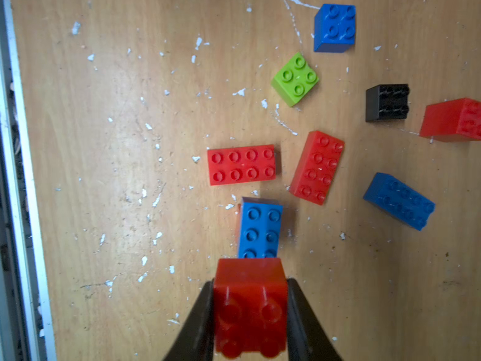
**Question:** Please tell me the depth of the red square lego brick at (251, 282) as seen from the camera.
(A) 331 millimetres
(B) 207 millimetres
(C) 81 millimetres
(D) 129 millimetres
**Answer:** C

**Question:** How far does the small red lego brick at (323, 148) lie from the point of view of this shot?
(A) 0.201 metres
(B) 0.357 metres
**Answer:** A

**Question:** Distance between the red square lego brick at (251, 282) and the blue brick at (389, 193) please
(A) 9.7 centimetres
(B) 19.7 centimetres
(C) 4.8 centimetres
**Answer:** B

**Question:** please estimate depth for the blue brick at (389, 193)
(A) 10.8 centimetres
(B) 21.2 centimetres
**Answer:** B

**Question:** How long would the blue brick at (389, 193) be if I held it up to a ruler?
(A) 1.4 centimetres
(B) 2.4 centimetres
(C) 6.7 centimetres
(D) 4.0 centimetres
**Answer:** C

